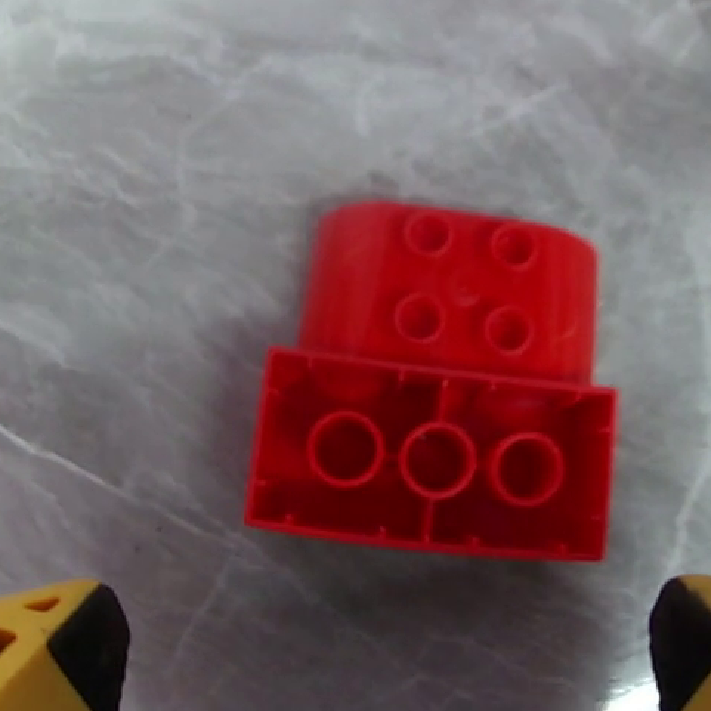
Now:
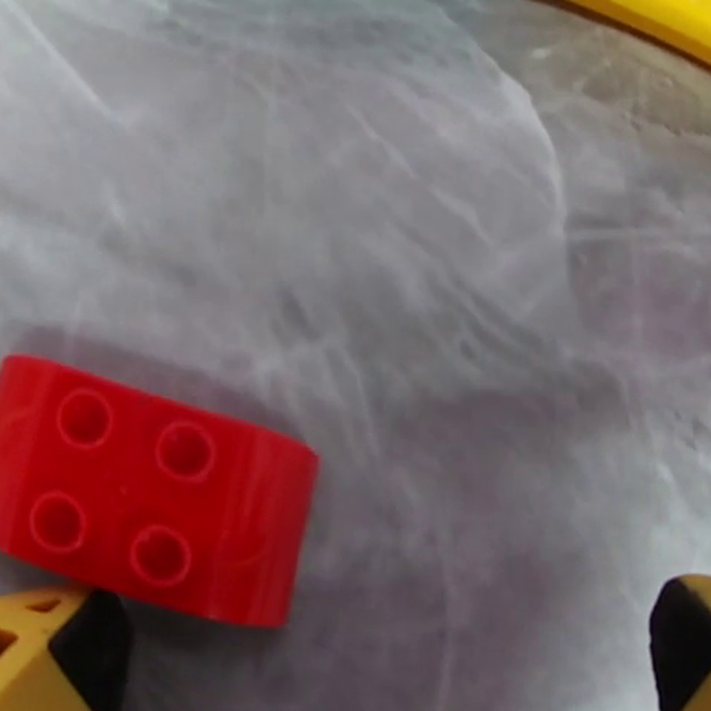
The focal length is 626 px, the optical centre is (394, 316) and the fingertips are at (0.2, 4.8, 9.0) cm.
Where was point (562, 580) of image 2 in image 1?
out of view
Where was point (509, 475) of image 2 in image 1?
[708, 167]
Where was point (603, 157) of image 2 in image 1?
out of view
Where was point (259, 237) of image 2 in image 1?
[481, 29]
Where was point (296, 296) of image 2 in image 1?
[521, 63]
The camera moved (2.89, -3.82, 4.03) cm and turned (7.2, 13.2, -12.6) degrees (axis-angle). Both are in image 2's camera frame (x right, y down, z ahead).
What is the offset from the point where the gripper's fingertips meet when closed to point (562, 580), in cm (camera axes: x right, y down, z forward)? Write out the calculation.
In image 1: out of view, so can't triangulate
Depth ≈ 12.2 cm
Right of the camera ≈ 3.6 cm
Down from the camera ≈ 5.7 cm
From the fingertips = (right, down, depth) - fingertips = (3.6, 5.7, 12.2) - (0.2, 4.8, 9.0) = (3.4, 0.9, 3.2) cm
Between the fingers? no
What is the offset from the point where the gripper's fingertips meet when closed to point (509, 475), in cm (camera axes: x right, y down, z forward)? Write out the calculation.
In image 1: (708, 167)
Lens distortion: too large to triangulate
Depth ≈ 12.7 cm
Right of the camera = (x - centre x) · depth / focal length = (509 - 394) · 12.7 / 626 = 2.3 cm
Down from the camera = (y - centre y) · depth / focal length = (475 - 316) · 12.7 / 626 = 3.2 cm
From the fingertips = (right, down, depth) - fingertips = (2.3, 3.2, 12.7) - (0.2, 4.8, 9.0) = (2.1, -1.6, 3.7) cm
Between the fingers? no
